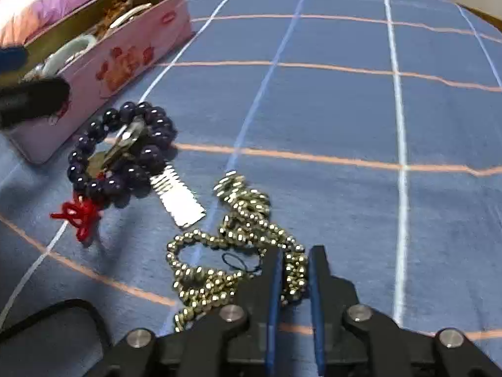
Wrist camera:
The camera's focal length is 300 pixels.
Looking at the silver watch, how wide is it? Reply in plain English. The width across the silver watch works out to 1.7 centimetres.
whats closer to the camera the silver watch or the round table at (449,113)
Reply in plain English. Comparing the silver watch with the round table, the nearer to the camera is the silver watch.
i need the depth for the pink tin box
Reply in plain English. By my estimate, the pink tin box is 20.2 centimetres from the camera.
